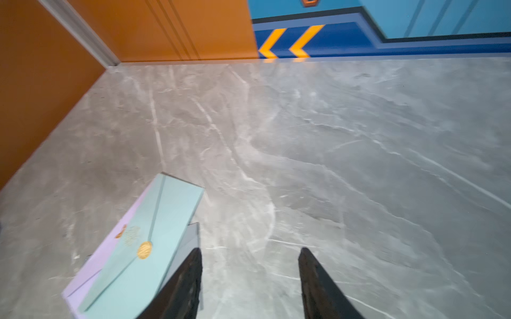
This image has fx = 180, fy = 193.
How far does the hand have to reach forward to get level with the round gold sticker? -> 141 mm.
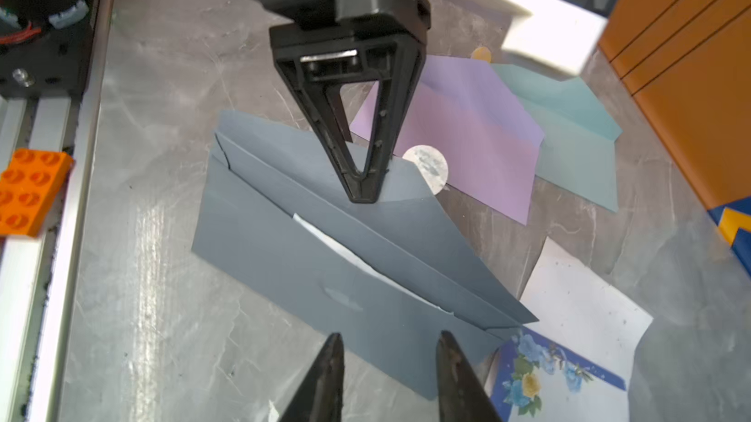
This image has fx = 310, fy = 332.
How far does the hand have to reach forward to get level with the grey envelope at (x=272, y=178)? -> 99 mm.
